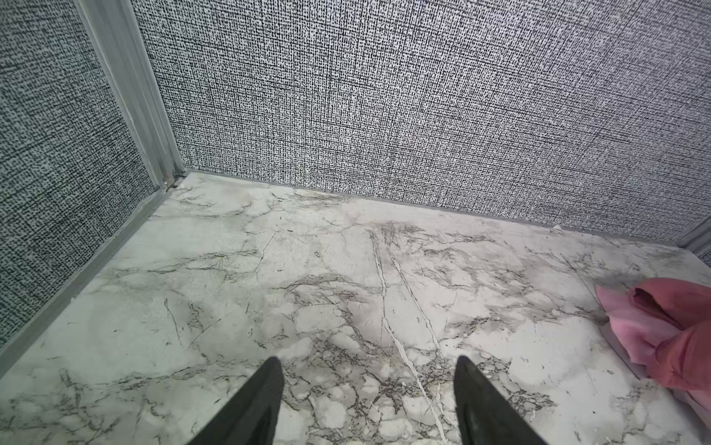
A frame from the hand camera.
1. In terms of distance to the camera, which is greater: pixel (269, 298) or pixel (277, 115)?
Pixel (277, 115).
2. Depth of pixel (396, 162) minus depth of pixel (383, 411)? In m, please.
~0.244 m.
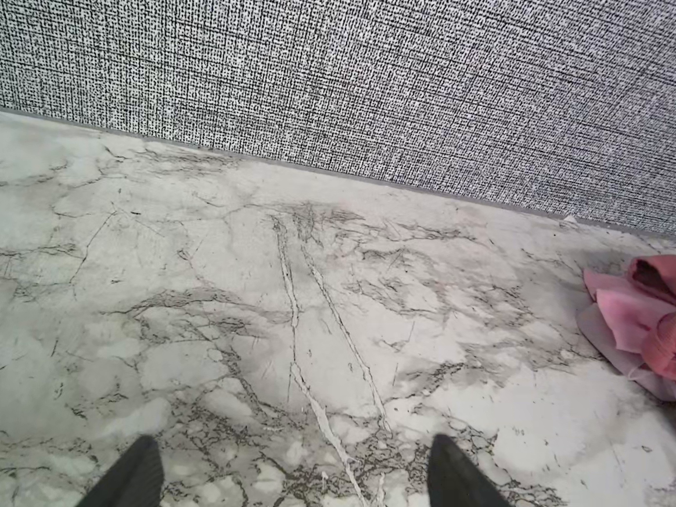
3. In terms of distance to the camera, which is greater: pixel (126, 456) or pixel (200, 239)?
Pixel (200, 239).
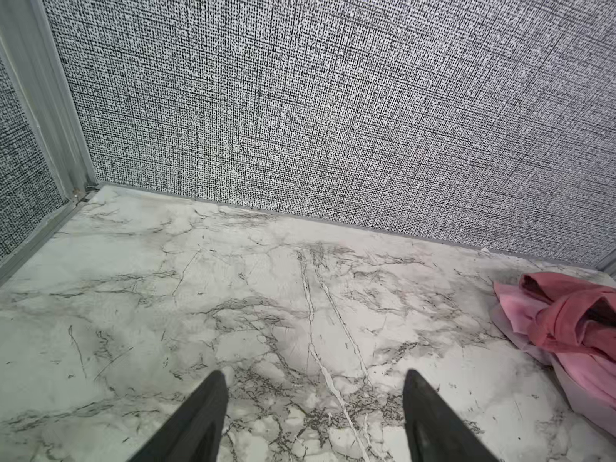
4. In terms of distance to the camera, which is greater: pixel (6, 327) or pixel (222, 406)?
Pixel (6, 327).
